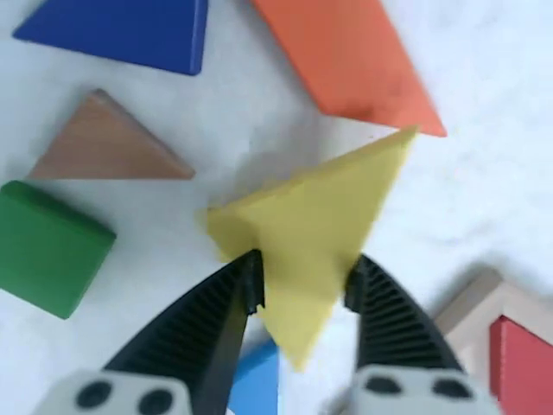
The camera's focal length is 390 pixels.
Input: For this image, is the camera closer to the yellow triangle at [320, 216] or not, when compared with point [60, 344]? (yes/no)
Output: Yes.
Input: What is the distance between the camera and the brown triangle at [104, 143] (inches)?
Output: 3.7 inches.
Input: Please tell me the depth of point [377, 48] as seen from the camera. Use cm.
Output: 8.2 centimetres.
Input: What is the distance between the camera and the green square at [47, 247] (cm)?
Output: 10.4 centimetres.
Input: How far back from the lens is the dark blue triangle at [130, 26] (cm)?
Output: 7.6 centimetres.
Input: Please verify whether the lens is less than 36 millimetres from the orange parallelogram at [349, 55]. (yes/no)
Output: No.
